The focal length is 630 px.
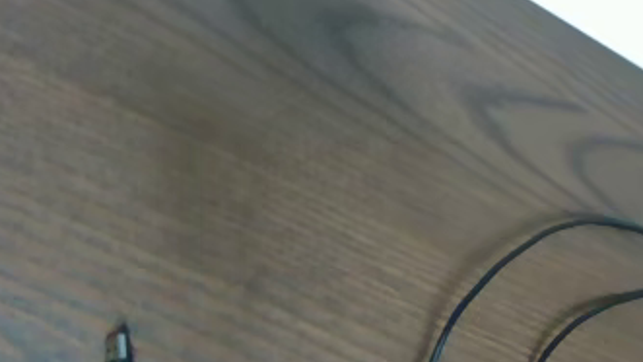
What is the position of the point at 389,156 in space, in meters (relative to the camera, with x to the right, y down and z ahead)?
(0.045, -0.015, 0.414)

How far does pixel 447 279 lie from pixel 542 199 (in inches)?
4.03

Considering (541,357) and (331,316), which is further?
(541,357)

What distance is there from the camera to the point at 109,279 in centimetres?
34.1

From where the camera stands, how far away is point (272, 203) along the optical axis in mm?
380

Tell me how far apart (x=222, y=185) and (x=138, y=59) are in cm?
8.4

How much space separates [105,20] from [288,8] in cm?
10.9

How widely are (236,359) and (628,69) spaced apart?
390 mm

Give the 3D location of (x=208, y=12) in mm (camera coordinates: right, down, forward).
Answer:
(-66, -99, 399)

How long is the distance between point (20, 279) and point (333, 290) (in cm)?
16.5

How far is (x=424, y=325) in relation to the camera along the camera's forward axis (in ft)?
1.282

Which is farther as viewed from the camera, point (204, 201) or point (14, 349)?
point (204, 201)

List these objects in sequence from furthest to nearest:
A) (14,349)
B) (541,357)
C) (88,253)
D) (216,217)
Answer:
1. (541,357)
2. (216,217)
3. (88,253)
4. (14,349)

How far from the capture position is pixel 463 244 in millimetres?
415

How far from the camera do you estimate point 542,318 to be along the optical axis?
0.422 meters

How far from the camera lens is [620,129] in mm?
489

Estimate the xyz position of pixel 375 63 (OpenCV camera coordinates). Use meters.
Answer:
(0.038, -0.077, 0.429)

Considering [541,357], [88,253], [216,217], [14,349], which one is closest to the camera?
[14,349]

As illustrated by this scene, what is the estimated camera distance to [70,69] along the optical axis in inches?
14.32

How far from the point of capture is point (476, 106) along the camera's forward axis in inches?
17.59

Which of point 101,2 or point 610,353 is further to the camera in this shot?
point 610,353

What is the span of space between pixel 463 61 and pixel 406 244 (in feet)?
0.470

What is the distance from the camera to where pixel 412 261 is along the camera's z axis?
0.400m
